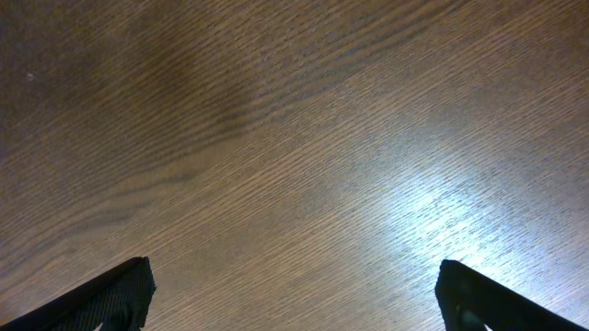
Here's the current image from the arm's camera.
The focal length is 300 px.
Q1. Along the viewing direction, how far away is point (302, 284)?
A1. Close to 20.9 cm.

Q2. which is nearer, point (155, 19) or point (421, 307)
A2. Point (155, 19) is nearer the lens.

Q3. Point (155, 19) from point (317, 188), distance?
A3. 14.0 cm

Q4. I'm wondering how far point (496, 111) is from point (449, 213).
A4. Roughly 7.3 cm.

